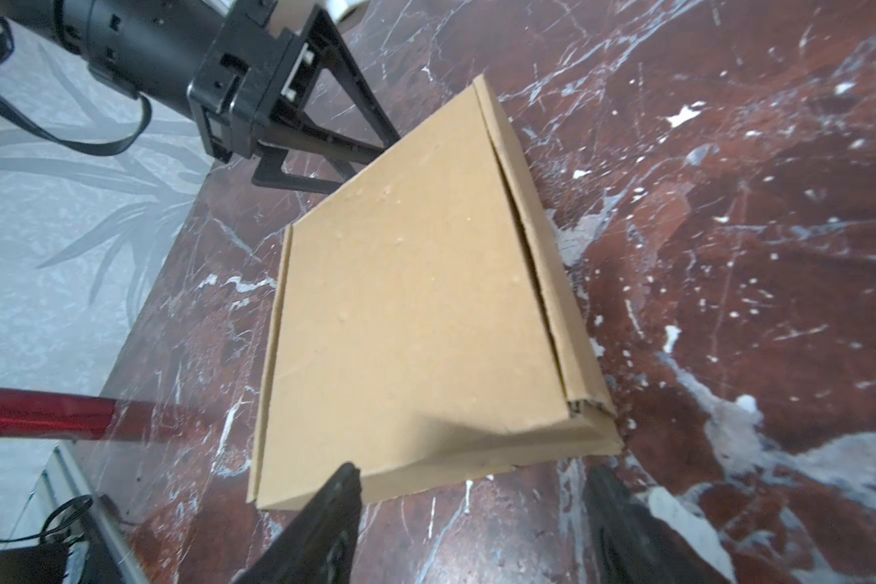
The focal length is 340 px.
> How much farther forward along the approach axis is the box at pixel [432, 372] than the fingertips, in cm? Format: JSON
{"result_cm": 3.3}
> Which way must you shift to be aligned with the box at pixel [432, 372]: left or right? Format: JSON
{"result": "left"}
